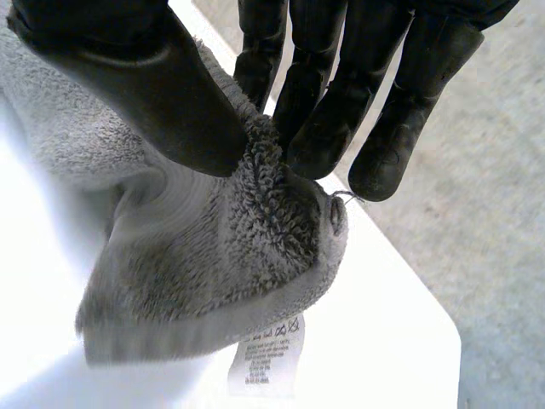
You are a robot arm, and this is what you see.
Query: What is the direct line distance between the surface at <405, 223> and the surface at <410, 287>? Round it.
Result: About 0.13m
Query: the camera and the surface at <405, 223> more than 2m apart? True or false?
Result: False
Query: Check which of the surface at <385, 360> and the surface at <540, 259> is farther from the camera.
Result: The surface at <540, 259>
